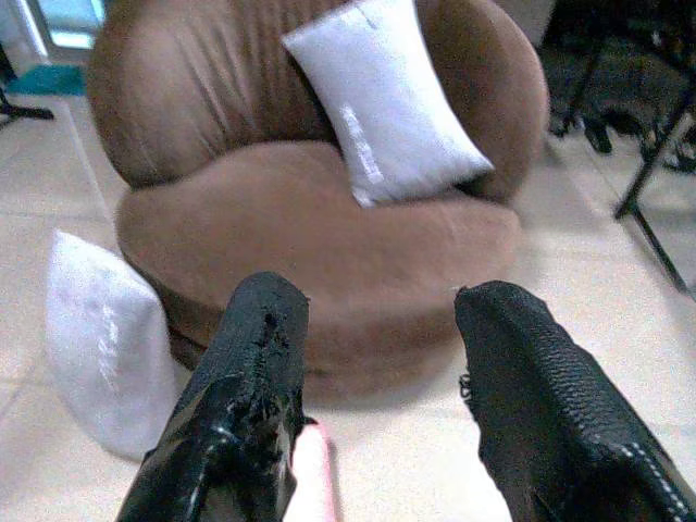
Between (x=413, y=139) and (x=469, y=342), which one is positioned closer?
(x=469, y=342)

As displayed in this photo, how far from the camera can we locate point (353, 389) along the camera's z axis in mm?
845

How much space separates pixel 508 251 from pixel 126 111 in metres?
0.732

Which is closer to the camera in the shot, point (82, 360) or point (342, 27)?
point (82, 360)

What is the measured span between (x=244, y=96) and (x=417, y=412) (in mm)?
774

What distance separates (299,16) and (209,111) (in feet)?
0.907

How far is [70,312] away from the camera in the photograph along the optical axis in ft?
2.231

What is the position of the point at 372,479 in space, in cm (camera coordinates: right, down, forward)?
(5.1, 42.3, 83.2)

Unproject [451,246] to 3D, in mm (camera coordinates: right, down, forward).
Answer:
(186, -17, 771)

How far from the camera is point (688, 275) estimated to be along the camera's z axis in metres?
1.328

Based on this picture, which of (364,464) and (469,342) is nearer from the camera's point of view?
(469,342)

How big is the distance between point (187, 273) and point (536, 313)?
683 millimetres

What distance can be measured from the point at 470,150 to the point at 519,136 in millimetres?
98

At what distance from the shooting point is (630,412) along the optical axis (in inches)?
2.44

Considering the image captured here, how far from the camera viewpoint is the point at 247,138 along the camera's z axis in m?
1.000

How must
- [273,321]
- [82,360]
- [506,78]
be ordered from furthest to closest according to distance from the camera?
[506,78]
[82,360]
[273,321]

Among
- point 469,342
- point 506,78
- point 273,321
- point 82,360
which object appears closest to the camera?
point 273,321

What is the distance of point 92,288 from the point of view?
660 millimetres

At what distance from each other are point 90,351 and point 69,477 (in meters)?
0.327

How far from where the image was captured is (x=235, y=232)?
737 mm

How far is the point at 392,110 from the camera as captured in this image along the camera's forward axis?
2.572 feet

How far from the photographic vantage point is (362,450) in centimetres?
87.0

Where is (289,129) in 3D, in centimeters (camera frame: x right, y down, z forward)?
(-12.9, -29.2, 101.5)
